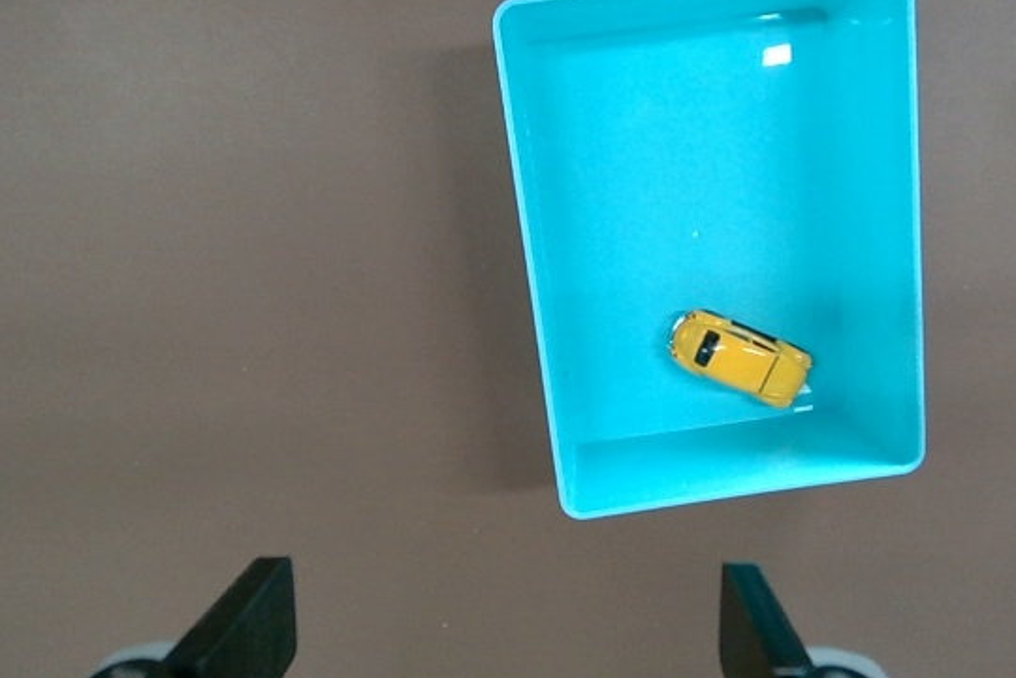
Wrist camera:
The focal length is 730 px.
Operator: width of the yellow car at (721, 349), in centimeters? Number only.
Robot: 4.4
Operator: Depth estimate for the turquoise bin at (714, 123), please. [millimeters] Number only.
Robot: 521
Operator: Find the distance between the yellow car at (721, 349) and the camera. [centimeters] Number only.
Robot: 52.2
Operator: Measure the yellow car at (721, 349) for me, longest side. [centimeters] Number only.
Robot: 10.4
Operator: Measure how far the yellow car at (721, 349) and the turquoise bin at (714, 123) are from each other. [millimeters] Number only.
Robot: 162
